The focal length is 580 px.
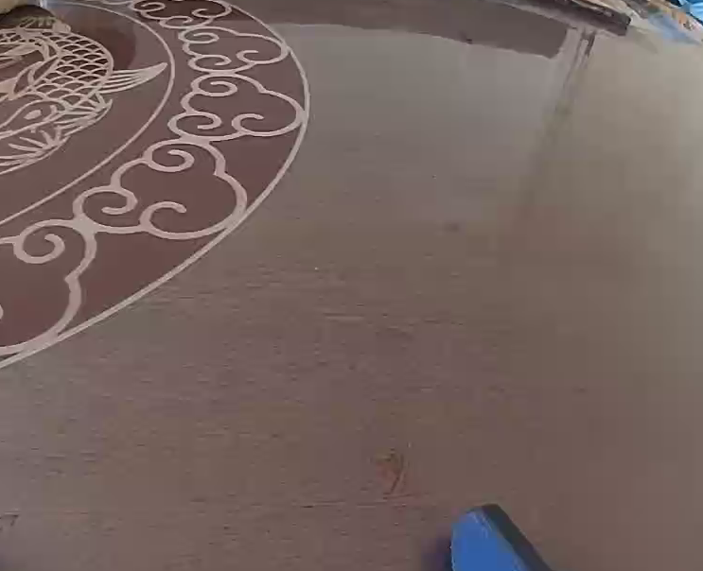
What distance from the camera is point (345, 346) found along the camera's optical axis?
14.8cm

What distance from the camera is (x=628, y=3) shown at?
21.22 inches

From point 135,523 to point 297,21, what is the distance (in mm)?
265

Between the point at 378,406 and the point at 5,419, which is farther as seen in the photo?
the point at 378,406

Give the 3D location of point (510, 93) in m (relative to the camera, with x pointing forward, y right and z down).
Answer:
(0.275, 0.083, -0.095)

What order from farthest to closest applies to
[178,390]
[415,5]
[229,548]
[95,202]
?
[415,5]
[95,202]
[178,390]
[229,548]

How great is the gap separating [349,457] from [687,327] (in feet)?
0.46

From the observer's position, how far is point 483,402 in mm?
146

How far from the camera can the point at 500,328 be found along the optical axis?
0.539ft

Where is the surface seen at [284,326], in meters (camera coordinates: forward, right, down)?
(0.149, -0.017, 0.011)

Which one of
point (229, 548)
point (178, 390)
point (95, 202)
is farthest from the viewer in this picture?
point (95, 202)

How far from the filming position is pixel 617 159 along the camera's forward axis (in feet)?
0.84

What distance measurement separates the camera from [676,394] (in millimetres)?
163

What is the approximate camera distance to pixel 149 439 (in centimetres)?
12.0

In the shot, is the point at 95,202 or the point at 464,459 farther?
the point at 95,202

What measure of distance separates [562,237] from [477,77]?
11.6 cm

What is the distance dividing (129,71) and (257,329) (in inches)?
5.86

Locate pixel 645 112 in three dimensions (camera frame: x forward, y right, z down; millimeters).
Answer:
(312, 184, -105)

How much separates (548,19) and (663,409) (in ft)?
1.09

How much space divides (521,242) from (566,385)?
0.184 ft

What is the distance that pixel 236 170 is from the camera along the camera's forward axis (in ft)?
0.62

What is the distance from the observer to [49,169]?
17.5cm

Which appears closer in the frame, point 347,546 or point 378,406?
point 347,546
